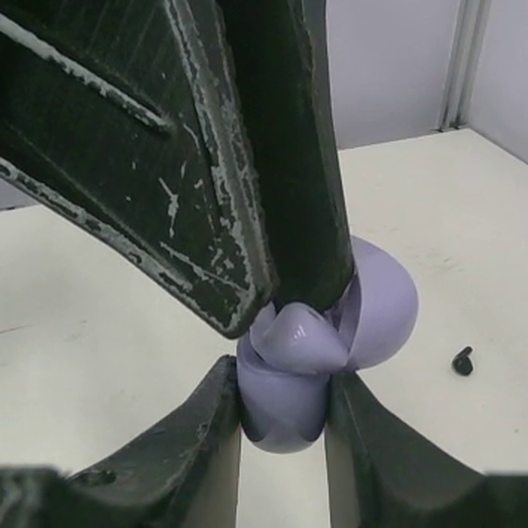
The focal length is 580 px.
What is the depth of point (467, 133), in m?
0.82
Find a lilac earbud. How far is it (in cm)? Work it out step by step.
Position in the image: (293, 348)
Endpoints: (243, 424), (395, 259)
Size in the image = √((395 - 243)² + (424 - 259)²) = 224 px
Physical size ≈ 4.9 cm
Distance from the camera = focal length × physical size / size in the image = 580 × 4.9 / 224 = 12.7 cm
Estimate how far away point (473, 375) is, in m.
0.46
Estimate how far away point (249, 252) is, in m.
0.10
